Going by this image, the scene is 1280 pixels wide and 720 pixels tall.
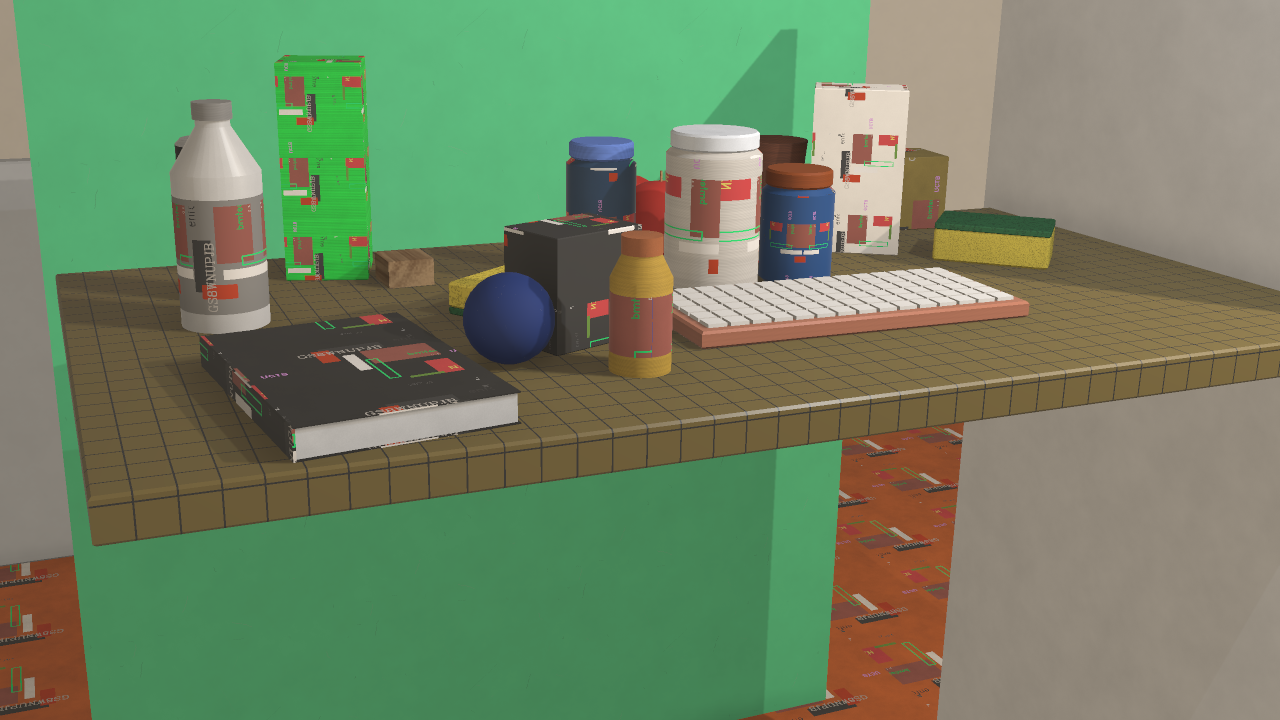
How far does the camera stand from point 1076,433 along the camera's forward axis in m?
1.547

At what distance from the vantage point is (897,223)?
1.377m

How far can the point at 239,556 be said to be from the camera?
1727 millimetres

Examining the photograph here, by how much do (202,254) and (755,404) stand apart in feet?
1.450

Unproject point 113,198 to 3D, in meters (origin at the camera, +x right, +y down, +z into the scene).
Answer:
(-0.588, -0.180, 1.552)

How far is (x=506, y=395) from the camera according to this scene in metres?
0.881

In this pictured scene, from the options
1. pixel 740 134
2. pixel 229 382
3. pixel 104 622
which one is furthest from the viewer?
pixel 104 622

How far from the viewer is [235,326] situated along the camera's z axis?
1.077 meters

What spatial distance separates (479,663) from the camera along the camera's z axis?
1907mm

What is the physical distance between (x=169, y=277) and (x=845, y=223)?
644 millimetres

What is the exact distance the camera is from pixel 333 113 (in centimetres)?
120.3

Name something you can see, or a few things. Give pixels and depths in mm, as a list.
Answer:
- ball (508,318): 974 mm
- box (324,166): 1215 mm

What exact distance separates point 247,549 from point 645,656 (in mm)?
606

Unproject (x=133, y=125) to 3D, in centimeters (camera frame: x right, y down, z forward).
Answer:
(-56.1, -26.0, 154.0)

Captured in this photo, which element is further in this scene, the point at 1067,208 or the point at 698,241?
the point at 1067,208

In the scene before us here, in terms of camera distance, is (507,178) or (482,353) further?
(507,178)

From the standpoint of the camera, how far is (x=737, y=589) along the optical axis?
6.724ft

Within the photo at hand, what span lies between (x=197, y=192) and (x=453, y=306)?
0.219 meters
